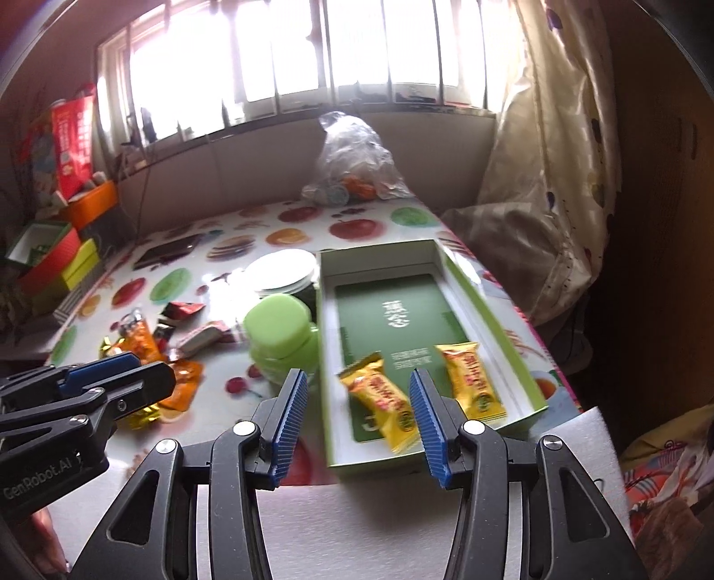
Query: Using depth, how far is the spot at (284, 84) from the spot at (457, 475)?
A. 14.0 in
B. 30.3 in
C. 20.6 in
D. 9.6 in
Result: B
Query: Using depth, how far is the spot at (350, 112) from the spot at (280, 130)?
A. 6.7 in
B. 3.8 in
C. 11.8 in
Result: A
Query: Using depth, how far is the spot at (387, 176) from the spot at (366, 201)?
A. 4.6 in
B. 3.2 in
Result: B
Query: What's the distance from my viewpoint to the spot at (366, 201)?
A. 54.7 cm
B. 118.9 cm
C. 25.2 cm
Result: A
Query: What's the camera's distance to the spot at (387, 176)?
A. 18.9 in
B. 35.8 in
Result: A
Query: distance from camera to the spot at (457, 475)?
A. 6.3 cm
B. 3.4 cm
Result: A
